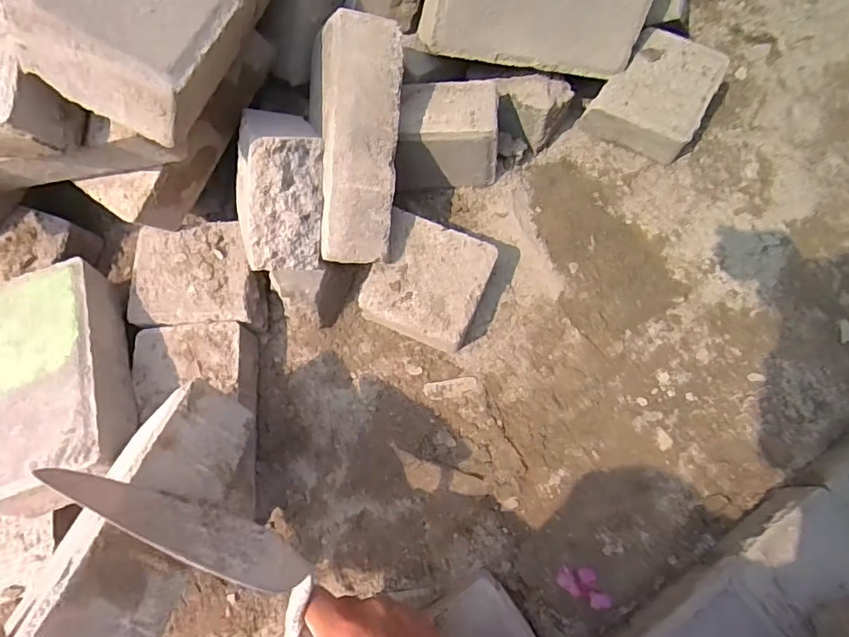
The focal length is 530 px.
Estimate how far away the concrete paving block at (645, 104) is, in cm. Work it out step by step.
Edges: (681, 37), (624, 148)
Actual size ≈ 13.6 cm
Size in the image = √((681 − 624)² + (148 − 37)²) = 125 px
Depth = focal length × actual size ÷ size in the image = 530 × 13.6 ÷ 125 = 57.7 cm
